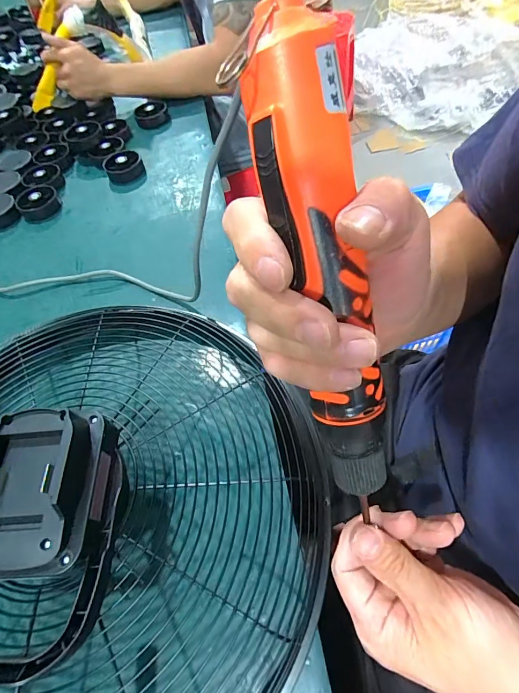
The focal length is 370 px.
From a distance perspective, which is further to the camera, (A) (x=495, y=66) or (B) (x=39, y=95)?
(A) (x=495, y=66)

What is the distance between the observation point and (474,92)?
5.920ft

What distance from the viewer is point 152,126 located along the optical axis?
0.736m

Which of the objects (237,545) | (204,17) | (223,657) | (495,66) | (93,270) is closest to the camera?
(223,657)

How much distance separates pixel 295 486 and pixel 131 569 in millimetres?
171

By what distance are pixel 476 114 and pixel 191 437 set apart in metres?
2.199

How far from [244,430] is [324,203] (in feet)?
0.934

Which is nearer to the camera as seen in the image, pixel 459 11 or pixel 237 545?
pixel 237 545

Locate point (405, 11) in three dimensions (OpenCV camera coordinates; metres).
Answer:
(0.752, -1.729, 1.917)

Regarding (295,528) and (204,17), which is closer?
(295,528)

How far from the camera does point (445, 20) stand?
1.778 m

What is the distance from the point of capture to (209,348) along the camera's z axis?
0.445 m

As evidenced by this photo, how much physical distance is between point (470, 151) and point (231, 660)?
0.476 meters

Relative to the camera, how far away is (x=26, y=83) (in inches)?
32.40

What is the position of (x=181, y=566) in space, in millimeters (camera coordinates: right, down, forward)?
(-73, 206, 347)

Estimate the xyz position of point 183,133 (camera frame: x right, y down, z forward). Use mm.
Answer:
(-145, -406, 709)

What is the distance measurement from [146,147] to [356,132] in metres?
1.764

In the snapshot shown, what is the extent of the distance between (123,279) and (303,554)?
416mm

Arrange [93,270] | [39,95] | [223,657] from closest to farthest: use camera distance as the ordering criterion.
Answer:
[223,657], [93,270], [39,95]

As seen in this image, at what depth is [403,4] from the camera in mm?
1901

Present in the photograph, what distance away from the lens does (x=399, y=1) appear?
189.9 cm

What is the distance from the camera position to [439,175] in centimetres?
176.1

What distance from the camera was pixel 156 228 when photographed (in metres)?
0.593
